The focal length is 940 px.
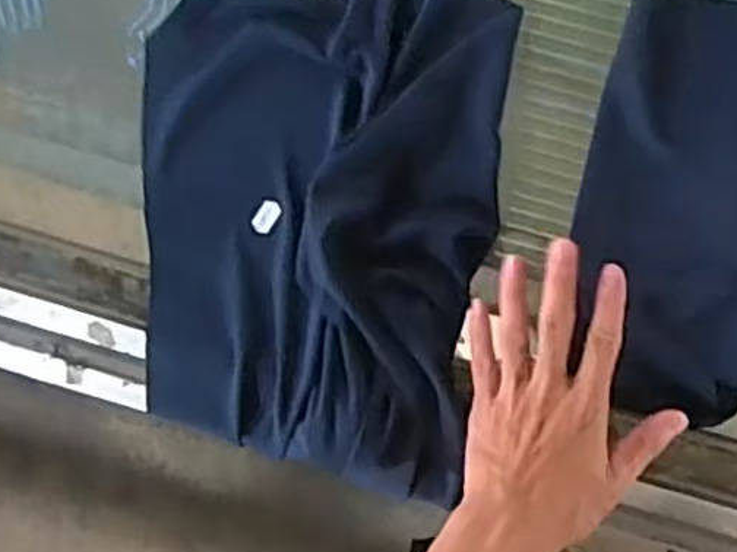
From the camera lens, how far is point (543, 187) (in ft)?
1.932

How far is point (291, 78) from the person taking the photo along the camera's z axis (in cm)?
60.5

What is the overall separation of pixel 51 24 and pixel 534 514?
0.444 m

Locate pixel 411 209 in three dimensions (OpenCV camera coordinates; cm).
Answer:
(2.9, -4.2, 59.0)

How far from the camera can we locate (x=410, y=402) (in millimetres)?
582

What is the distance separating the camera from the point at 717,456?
1.971 ft

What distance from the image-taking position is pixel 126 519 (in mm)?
1513

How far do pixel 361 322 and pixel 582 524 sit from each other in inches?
7.09

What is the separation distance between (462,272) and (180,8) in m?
0.252

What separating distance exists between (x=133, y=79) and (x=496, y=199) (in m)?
0.251

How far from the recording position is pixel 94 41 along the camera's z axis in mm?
632

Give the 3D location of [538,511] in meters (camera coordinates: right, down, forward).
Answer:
(0.097, 0.133, 0.521)

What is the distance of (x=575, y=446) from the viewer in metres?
0.537

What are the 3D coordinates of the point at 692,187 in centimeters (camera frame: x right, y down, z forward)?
(20.3, -5.5, 57.3)

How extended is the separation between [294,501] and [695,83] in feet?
3.477

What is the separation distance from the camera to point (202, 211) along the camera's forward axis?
626 millimetres

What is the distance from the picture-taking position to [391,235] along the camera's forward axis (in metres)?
0.589

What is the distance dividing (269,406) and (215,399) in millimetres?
38
